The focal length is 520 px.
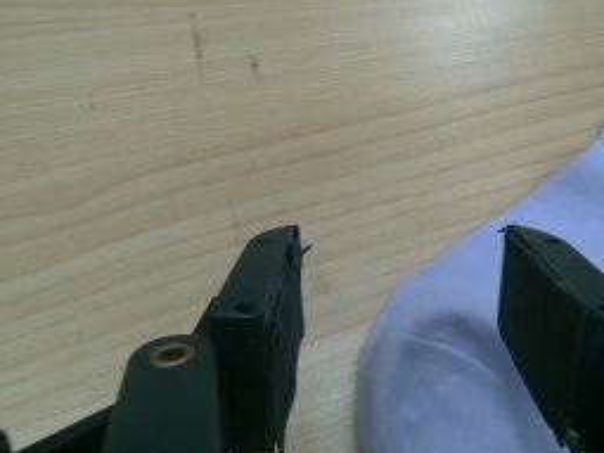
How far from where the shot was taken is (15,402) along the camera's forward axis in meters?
0.146

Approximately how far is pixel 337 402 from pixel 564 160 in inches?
4.80

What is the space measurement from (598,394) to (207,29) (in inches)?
8.11

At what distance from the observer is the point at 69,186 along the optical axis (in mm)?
183

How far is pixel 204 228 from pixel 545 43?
16.5 centimetres

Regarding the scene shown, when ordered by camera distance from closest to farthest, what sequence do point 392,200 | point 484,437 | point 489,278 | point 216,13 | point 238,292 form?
point 238,292 < point 484,437 < point 489,278 < point 392,200 < point 216,13

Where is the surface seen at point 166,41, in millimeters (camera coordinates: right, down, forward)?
(-55, -77, 220)

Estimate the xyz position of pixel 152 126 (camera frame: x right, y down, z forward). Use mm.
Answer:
(-54, -37, 196)

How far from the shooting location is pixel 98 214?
0.176m

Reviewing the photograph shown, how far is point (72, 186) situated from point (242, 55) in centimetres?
8.4

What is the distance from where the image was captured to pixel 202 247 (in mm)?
169

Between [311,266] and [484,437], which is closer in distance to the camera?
[484,437]

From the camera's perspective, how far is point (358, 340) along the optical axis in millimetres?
151

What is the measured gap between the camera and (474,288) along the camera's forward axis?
150 millimetres

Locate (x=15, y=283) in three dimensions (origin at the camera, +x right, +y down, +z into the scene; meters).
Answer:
(-0.087, 0.017, 0.164)

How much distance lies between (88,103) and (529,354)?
0.595ft

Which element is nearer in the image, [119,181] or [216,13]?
[119,181]

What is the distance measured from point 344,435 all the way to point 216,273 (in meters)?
0.062

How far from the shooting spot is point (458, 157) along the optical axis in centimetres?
18.5

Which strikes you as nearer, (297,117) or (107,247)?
(107,247)

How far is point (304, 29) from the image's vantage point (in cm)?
22.3

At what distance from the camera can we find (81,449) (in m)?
0.064

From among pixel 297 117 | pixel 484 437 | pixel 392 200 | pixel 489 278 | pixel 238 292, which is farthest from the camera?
pixel 297 117
